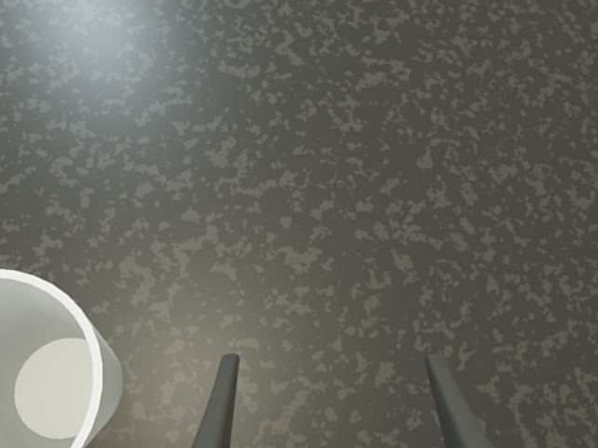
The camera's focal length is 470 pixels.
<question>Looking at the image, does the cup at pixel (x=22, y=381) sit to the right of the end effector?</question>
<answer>no</answer>
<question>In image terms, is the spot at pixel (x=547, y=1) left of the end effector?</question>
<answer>no</answer>
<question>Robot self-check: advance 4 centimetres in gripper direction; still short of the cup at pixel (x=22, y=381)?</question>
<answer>yes</answer>
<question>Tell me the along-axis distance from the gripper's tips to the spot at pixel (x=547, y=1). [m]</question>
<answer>0.340</answer>
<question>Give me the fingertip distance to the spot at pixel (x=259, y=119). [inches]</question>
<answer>8.6</answer>
